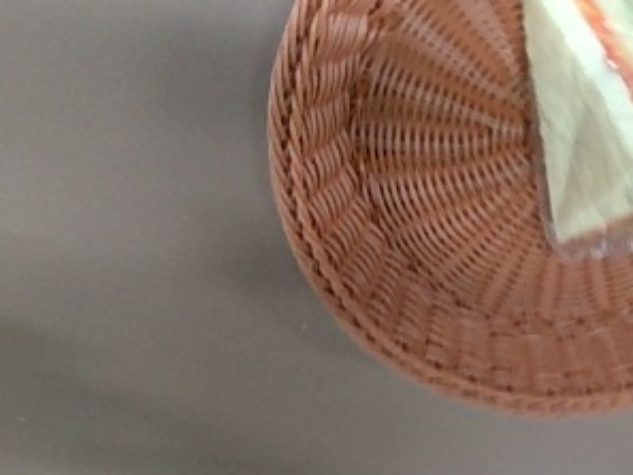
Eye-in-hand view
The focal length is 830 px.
Give the depth of the spot at 467,467 relative to the camera.

52.2 cm

Give me the depth of the spot at 440,122.

43.5 cm

Verify: the spot at 331,141 has smaller depth from the camera than the spot at 177,437. (yes/no)

yes

What is the depth value of the spot at 391,271?

45.6 cm

How far is the spot at 163,231 from me, looking through this camera?

48.8 cm

How much distance separates the camera from the spot at 41,414?

54.1 cm

Estimate the true distance between the spot at 391,271 and the spot at 177,437.

19.1 cm

